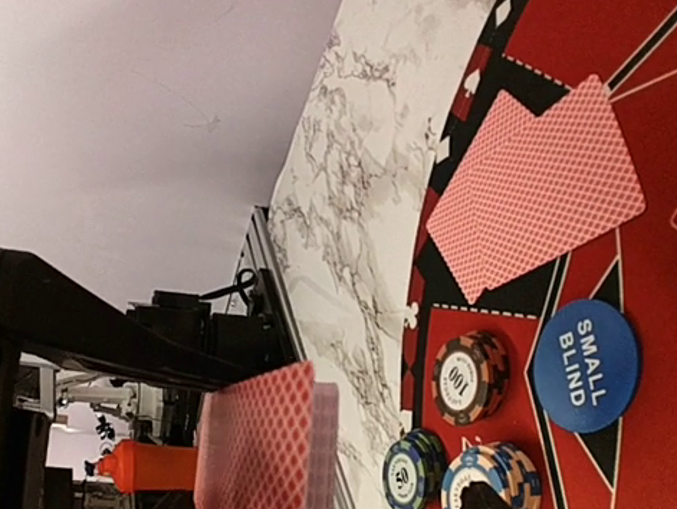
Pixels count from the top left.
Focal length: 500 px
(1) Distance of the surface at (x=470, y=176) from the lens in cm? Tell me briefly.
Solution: 24.4 centimetres or so.
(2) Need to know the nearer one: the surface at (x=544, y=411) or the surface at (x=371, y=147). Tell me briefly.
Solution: The surface at (x=544, y=411).
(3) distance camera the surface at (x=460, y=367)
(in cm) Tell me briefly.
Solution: About 21.0 centimetres from the camera.
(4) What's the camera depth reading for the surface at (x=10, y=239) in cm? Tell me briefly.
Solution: Close to 59.6 centimetres.
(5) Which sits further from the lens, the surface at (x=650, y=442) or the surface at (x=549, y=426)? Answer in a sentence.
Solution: The surface at (x=549, y=426) lies farther out.
